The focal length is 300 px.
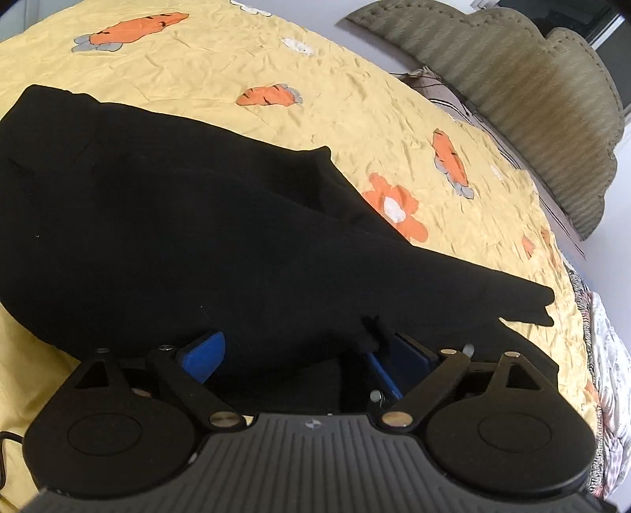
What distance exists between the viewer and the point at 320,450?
0.167ft

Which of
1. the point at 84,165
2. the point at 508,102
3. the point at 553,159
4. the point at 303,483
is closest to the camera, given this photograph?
the point at 303,483

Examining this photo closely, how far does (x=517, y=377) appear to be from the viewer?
0.07 m

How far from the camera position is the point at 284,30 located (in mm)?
430

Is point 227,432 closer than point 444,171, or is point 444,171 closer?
point 227,432

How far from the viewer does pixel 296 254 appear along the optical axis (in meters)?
0.18

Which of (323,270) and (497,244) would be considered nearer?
(323,270)

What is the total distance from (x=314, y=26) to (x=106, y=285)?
4.132ft

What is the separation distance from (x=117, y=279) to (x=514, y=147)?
161.3 cm

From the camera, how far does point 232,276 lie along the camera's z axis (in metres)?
0.16

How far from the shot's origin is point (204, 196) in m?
0.17

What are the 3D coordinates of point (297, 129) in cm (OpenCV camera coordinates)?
(-1.5, -14.2, 28.5)

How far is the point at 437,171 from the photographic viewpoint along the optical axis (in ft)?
1.32

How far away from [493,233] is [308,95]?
1.165ft

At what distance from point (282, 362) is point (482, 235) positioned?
1.220 ft

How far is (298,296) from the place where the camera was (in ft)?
0.56

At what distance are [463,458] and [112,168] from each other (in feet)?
0.70

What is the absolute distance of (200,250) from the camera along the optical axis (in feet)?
0.51

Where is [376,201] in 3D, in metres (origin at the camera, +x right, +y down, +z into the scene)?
(0.066, -0.066, 0.289)

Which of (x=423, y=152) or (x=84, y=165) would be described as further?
(x=423, y=152)

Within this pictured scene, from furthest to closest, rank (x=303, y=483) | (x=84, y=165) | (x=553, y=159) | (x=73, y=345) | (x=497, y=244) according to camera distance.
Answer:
(x=553, y=159) → (x=497, y=244) → (x=84, y=165) → (x=73, y=345) → (x=303, y=483)

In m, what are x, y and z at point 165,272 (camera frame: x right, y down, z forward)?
(-0.078, 0.004, 0.144)

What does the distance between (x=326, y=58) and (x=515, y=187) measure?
58.2cm
